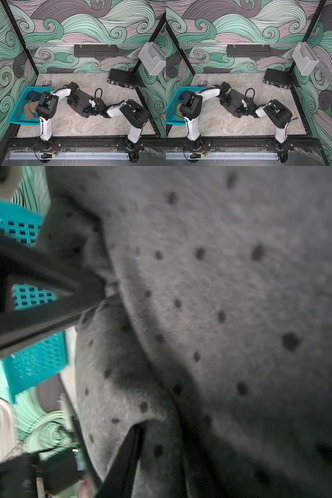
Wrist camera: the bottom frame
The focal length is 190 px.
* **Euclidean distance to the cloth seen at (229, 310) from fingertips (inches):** 2.8
